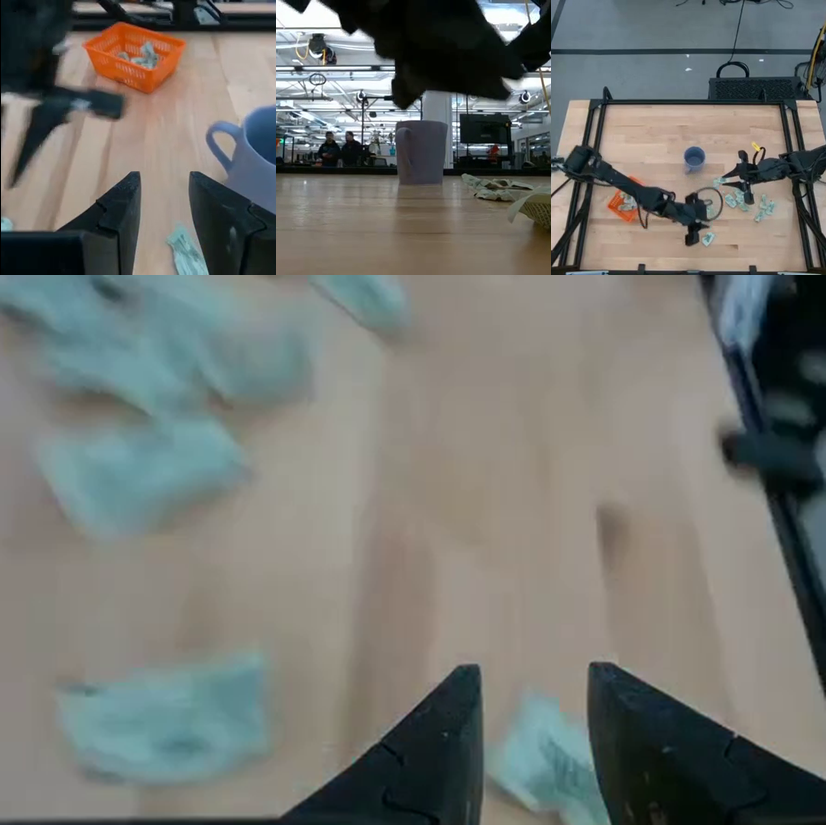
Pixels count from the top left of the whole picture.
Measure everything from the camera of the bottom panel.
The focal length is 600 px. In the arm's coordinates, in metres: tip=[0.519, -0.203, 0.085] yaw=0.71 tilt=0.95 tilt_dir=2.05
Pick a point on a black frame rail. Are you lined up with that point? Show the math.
Black frame rail: at (804, 588)
Spot straight below the gripper: (426, 782)
Gap right in the picture ≈ 0.158 m
Gap up in the picture ≈ 0.091 m
Picture right, in the arm's axes = (cos(yaw), sin(yaw)) = (cos(0.71), sin(0.71)) = (0.758, 0.652)
Picture up, in the arm's axes = (-sin(yaw), cos(yaw)) = (-0.652, 0.758)
Move = gap right × picture right + gap up × picture up = 0.158 × (0.758, 0.652) + 0.091 × (-0.652, 0.758) = (0.060, 0.172) m
Target = tip + move = (0.519, -0.203) + (0.060, 0.172) = (0.579, -0.031) m
Distance to move = √(0.060² + 0.172²) = 0.182 m
Lined up (within 0.02 m)? 0.182 ≥ 0.02, so no
